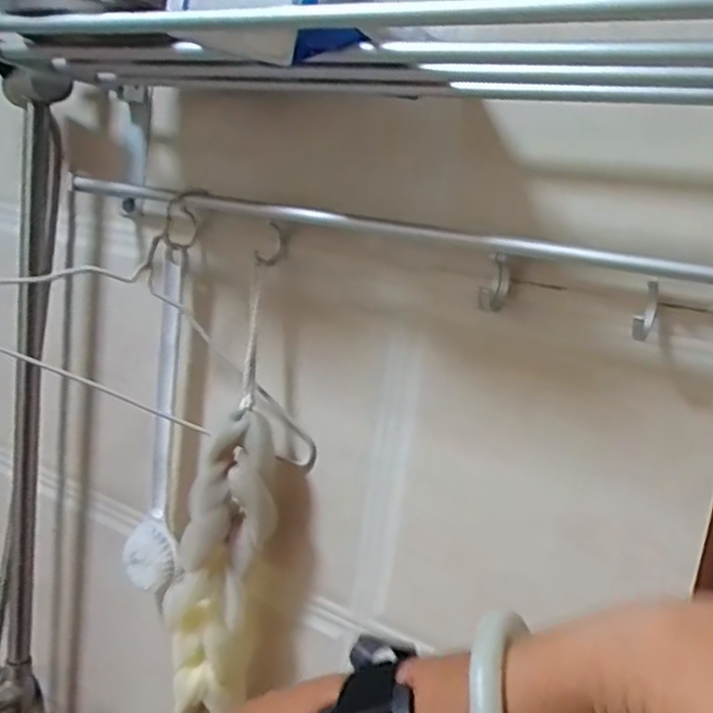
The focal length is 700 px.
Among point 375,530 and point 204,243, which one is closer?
point 375,530

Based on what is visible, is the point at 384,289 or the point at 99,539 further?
the point at 99,539

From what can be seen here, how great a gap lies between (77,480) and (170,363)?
287 mm

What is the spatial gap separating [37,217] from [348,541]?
0.475 metres

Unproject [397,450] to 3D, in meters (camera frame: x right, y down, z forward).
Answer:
(0.033, 0.077, 0.574)

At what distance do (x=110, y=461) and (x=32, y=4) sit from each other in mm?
531

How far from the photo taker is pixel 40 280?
75.2 cm

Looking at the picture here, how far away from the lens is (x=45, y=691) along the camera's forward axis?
886mm

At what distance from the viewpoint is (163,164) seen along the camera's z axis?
701 mm

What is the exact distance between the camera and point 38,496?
84.1 centimetres

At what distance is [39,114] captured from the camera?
672mm

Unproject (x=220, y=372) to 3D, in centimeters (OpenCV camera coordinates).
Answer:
(-13.5, 1.5, 69.9)

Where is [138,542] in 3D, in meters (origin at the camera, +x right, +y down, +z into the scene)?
(-0.225, 0.192, 0.728)

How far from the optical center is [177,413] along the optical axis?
27.65 inches

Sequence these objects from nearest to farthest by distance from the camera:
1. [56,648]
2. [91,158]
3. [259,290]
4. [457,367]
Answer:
[457,367] < [259,290] < [91,158] < [56,648]

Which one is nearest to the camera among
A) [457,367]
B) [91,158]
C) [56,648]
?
[457,367]

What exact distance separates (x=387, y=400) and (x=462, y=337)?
3.29 inches

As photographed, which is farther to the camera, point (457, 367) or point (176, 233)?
point (176, 233)

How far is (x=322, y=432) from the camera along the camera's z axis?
2.024 feet

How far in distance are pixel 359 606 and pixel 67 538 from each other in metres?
0.460

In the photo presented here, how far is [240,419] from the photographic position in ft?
2.002

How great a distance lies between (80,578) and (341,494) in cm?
45.9

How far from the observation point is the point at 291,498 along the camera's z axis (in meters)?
0.633
